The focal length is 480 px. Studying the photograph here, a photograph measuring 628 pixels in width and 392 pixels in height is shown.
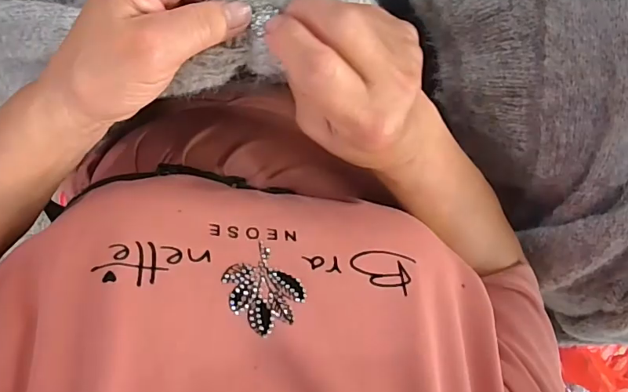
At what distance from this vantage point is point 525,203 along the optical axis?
390 mm

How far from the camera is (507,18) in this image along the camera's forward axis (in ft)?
1.017

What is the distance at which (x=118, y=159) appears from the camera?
0.320 metres

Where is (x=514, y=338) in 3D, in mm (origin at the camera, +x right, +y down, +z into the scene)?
(129, 92, 276)

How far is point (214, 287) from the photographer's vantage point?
0.699 feet

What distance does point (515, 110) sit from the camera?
0.332 meters

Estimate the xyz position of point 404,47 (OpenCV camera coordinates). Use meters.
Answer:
(0.043, -0.065, 0.211)

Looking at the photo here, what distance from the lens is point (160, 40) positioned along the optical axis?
0.181m

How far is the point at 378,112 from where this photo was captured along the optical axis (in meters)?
0.202

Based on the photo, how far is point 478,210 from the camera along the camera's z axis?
1.025ft

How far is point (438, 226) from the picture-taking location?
0.978ft

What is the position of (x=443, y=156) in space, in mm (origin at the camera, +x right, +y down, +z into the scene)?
(79, -21, 284)

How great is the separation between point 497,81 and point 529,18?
0.171ft

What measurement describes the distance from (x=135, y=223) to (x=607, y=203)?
0.318 meters
